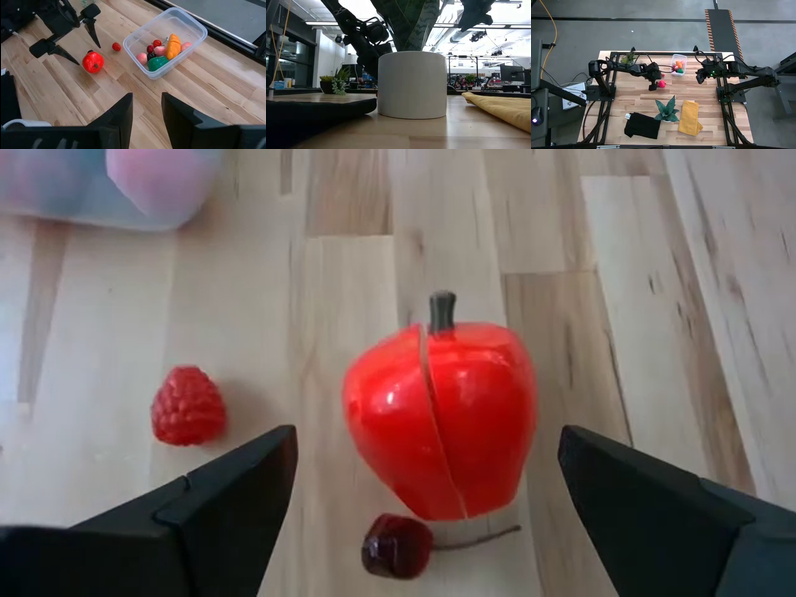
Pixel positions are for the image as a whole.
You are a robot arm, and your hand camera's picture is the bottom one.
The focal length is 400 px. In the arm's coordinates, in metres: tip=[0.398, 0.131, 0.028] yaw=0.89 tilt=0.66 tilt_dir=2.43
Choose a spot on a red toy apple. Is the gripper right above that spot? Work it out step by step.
Red toy apple: at (443, 423)
Spot straight below the gripper: (438, 447)
Offset right in the picture ≈ 0.001 m
Offset up in the picture ≈ 0.005 m
Picture right, in the arm's axes = (cos(yaw), sin(yaw)) = (cos(0.89), sin(0.89)) = (0.629, 0.777)
Picture up, in the arm's axes = (-sin(yaw), cos(yaw)) = (-0.777, 0.629)
Move = offset right * picture right + offset up * picture up = 0.001 * (0.629, 0.777) + 0.005 * (-0.777, 0.629) = (-0.003, 0.004) m
Target = tip + move = (0.398, 0.131) + (-0.003, 0.004) = (0.395, 0.135) m
Length of the move = sqrt((-0.003)^2 + 0.004^2) = 0.005 m
Lined up (within 0.02 m)? 0.005 < 0.02, so yes
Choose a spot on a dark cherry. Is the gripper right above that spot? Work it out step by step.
Dark cherry: at (398, 547)
Spot straight below the gripper: (438, 447)
Offset right in the picture ≈ -0.010 m
Offset up in the picture ≈ -0.027 m
Picture right, in the arm's axes = (cos(yaw), sin(yaw)) = (cos(0.89), sin(0.89)) = (0.629, 0.777)
Picture up, in the arm's axes = (-sin(yaw), cos(yaw)) = (-0.777, 0.629)
Move = offset right * picture right + offset up * picture up = -0.010 * (0.629, 0.777) + (-0.027) * (-0.777, 0.629) = (0.015, -0.025) m
Target = tip + move = (0.398, 0.131) + (0.015, -0.025) = (0.413, 0.106) m
Length of the move = sqrt(0.015^2 + (-0.025)^2) = 0.029 m
Lined up (within 0.02 m)? 0.029 >= 0.02, so no
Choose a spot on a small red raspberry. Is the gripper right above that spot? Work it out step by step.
Small red raspberry: at (188, 405)
Spot straight below the gripper: (438, 447)
Offset right in the picture ≈ -0.078 m
Offset up in the picture ≈ 0.015 m
Picture right, in the arm's axes = (cos(yaw), sin(yaw)) = (cos(0.89), sin(0.89)) = (0.629, 0.777)
Picture up, in the arm's axes = (-sin(yaw), cos(yaw)) = (-0.777, 0.629)
Move = offset right * picture right + offset up * picture up = -0.078 * (0.629, 0.777) + 0.015 * (-0.777, 0.629) = (-0.061, -0.051) m
Target = tip + move = (0.398, 0.131) + (-0.061, -0.051) = (0.337, 0.080) m
Length of the move = sqrt((-0.061)^2 + (-0.051)^2) = 0.080 m
Lined up (within 0.02 m)? 0.080 >= 0.02, so no
